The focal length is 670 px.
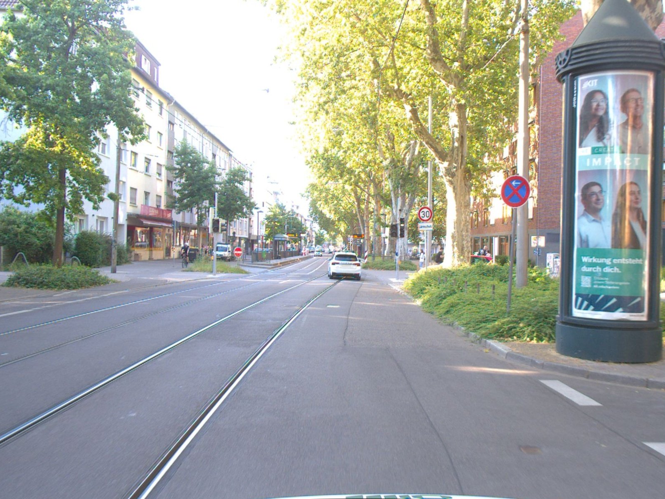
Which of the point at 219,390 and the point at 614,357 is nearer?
the point at 219,390

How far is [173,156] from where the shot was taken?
201 ft

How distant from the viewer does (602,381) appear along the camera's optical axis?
27.4 ft

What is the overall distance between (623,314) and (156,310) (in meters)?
11.0

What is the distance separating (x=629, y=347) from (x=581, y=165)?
2595mm

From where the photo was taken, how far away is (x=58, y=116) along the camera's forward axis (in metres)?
24.7

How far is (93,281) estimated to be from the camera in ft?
86.9

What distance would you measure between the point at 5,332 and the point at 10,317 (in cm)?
302

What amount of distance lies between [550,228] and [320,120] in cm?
3185

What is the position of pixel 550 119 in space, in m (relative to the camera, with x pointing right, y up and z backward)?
(17.94, 10.16, -54.31)

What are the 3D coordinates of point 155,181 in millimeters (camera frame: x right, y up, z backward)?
(-16124, 5957, -62095)

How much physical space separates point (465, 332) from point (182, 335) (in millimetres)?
5618

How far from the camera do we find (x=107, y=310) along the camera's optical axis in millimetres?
16455

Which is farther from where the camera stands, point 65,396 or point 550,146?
point 550,146

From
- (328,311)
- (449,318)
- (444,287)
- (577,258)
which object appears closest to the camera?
(577,258)

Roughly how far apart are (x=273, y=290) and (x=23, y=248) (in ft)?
56.6

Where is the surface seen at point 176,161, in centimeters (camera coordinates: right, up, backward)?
(-1605, 866, -7010)

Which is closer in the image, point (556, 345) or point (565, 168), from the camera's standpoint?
point (565, 168)

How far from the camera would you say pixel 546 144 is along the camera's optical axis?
5437 centimetres

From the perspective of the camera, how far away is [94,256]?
41.4 metres

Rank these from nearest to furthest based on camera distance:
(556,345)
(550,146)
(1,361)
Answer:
(1,361), (556,345), (550,146)

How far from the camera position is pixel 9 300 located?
20.6m

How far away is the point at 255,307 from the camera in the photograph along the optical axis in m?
17.6
